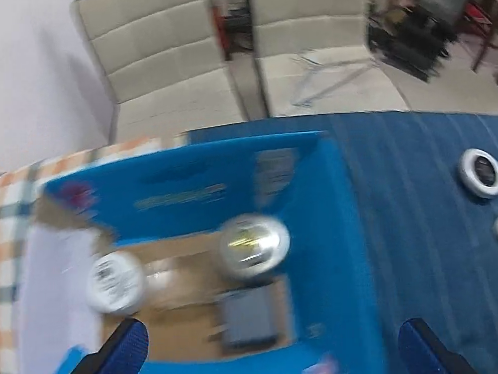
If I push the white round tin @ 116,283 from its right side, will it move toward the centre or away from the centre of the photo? Away from the centre.
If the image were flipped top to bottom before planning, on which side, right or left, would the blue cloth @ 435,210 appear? Right.
